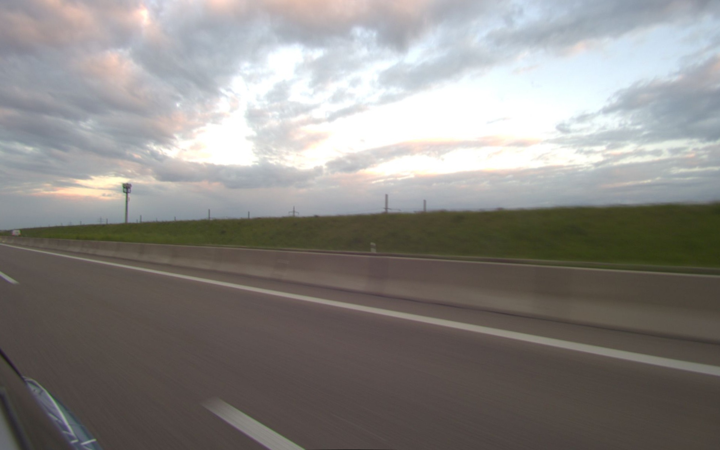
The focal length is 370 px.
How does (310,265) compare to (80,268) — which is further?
(80,268)

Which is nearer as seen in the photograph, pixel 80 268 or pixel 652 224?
pixel 80 268

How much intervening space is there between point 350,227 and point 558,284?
36.0 meters

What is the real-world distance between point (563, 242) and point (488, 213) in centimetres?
793

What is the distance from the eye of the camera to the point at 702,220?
22.6 meters

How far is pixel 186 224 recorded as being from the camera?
235 feet

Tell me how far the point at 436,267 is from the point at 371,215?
3552cm

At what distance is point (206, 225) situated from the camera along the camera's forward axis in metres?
65.4

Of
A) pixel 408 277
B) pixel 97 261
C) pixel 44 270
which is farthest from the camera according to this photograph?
pixel 97 261

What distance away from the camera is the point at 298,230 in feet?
154

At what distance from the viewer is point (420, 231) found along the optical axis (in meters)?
34.5

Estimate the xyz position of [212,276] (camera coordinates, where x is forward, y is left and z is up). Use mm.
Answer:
(11771, 4458, -1604)

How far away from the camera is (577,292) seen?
5.70 metres

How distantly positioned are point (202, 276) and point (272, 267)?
2.62 meters

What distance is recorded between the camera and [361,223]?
41.6 metres

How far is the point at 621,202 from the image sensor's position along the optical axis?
27444mm

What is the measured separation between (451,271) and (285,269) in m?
4.97

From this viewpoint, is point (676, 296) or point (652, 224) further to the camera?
point (652, 224)

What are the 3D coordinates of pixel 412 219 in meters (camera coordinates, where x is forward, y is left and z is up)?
(37.48, -5.78, 0.42)

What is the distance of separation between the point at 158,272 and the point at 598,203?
30.0 metres

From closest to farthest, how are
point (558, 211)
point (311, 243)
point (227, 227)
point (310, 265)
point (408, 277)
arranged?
point (408, 277)
point (310, 265)
point (558, 211)
point (311, 243)
point (227, 227)

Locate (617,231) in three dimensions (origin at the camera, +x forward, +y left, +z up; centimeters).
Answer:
(2443, -1721, -47)

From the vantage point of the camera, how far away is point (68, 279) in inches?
453
